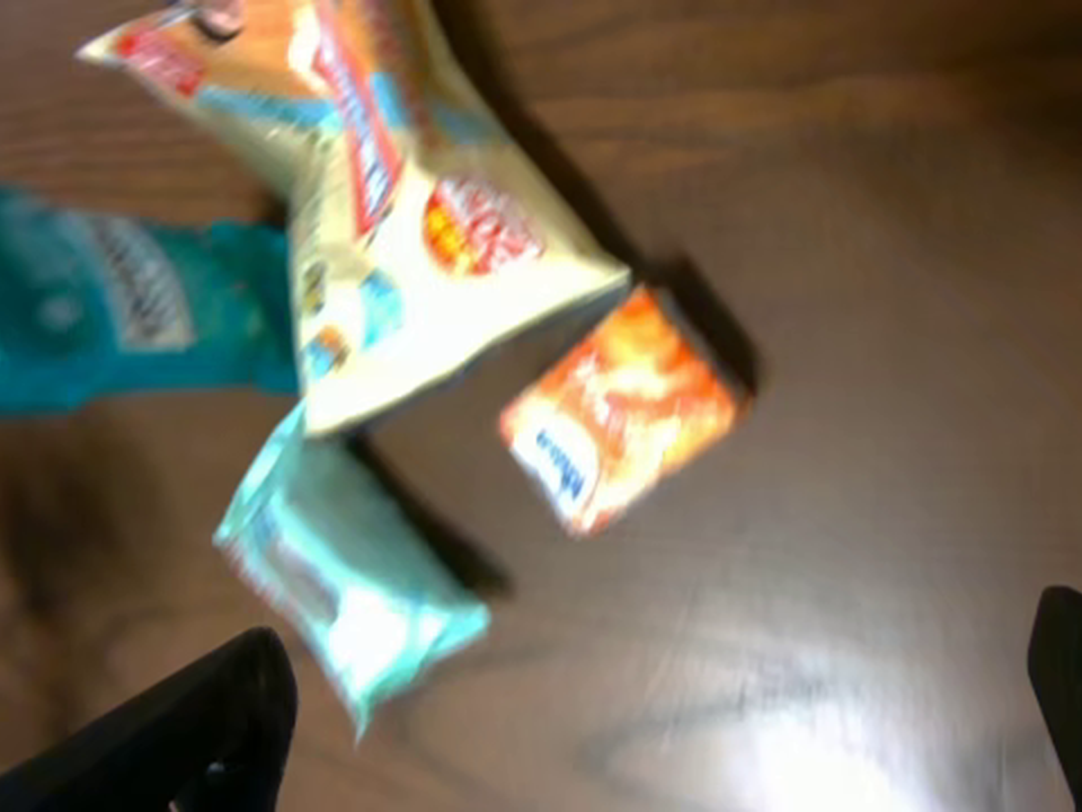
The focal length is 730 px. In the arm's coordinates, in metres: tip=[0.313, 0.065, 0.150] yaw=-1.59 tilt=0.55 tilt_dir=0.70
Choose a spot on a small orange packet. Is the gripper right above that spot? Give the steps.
Small orange packet: at (636, 402)
Spot straight below the gripper: (820, 497)
Gap right in the image ≈ -0.054 m
Gap up in the image ≈ 0.031 m
Image right, in the arm's axes = (cos(yaw), sin(yaw)) = (cos(-1.59), sin(-1.59)) = (-0.019, -1.000)
Image up, in the arm's axes = (-sin(yaw), cos(yaw)) = (1.000, -0.019)
Move = gap right * image right + gap up * image up = -0.054 * (-0.019, -1.000) + 0.031 * (1.000, -0.019) = (0.032, 0.053) m
New position = tip + move = (0.313, 0.065) + (0.032, 0.053) = (0.345, 0.118) m
Distance to move = sqrt(0.032^2 + 0.053^2) = 0.062 m
Lined up (within 0.02 m)? 0.062 >= 0.02, so no
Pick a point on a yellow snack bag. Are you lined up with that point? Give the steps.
Yellow snack bag: at (447, 251)
Spot straight below the gripper: (820, 497)
Gap right in the image ≈ -0.113 m
Gap up in the image ≈ 0.080 m
Image right, in the arm's axes = (cos(yaw), sin(yaw)) = (cos(-1.59), sin(-1.59)) = (-0.019, -1.000)
Image up, in the arm's axes = (-sin(yaw), cos(yaw)) = (1.000, -0.019)
Move = gap right * image right + gap up * image up = -0.113 * (-0.019, -1.000) + 0.080 * (1.000, -0.019) = (0.082, 0.111) m
New position = tip + move = (0.313, 0.065) + (0.082, 0.111) = (0.395, 0.176) m
Distance to move = sqrt(0.082^2 + 0.111^2) = 0.138 m
Lined up (within 0.02 m)? 0.138 >= 0.02, so no
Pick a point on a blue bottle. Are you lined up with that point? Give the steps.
Blue bottle: at (86, 305)
Spot straight below the gripper: (820, 497)
Gap right in the image ≈ -0.207 m
Gap up in the image ≈ 0.061 m
Image right, in the arm's axes = (cos(yaw), sin(yaw)) = (cos(-1.59), sin(-1.59)) = (-0.019, -1.000)
Image up, in the arm's axes = (-sin(yaw), cos(yaw)) = (1.000, -0.019)
Move = gap right * image right + gap up * image up = -0.207 * (-0.019, -1.000) + 0.061 * (1.000, -0.019) = (0.065, 0.206) m
New position = tip + move = (0.313, 0.065) + (0.065, 0.206) = (0.378, 0.271) m
Distance to move = sqrt(0.065^2 + 0.206^2) = 0.216 m
Lined up (within 0.02 m)? 0.216 >= 0.02, so no
